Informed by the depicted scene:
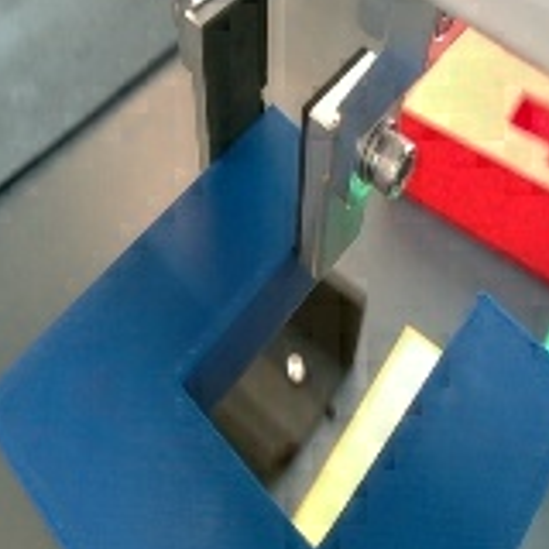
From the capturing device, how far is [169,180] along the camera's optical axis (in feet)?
1.33

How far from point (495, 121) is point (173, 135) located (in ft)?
0.78

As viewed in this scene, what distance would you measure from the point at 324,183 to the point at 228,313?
34mm

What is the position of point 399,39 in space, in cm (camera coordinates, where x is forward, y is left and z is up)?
(11.7, -2.7, 3.7)

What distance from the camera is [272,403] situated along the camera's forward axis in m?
0.30

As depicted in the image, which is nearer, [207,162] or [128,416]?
[128,416]

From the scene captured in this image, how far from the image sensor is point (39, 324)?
0.33m

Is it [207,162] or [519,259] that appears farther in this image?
[519,259]

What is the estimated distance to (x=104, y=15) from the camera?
45.2 cm

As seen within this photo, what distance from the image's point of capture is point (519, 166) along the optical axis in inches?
13.40

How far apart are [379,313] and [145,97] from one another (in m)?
0.25

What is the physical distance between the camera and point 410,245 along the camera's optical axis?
379mm

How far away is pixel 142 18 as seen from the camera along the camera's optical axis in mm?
472

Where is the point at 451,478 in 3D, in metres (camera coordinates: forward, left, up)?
(0.123, -0.040, -0.035)

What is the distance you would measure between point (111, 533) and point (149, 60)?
1.351ft

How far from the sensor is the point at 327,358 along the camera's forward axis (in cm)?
32.2

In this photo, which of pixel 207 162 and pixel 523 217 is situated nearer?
pixel 207 162

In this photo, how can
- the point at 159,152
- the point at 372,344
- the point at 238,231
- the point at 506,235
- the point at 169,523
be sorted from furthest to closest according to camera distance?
the point at 159,152, the point at 506,235, the point at 372,344, the point at 238,231, the point at 169,523

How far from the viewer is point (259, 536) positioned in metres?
0.11

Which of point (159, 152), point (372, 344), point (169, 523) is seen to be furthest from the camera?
point (159, 152)

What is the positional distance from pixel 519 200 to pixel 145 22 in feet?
1.07

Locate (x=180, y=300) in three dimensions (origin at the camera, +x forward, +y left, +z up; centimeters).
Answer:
(13.7, 2.4, -0.5)

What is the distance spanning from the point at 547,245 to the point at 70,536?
0.33 m
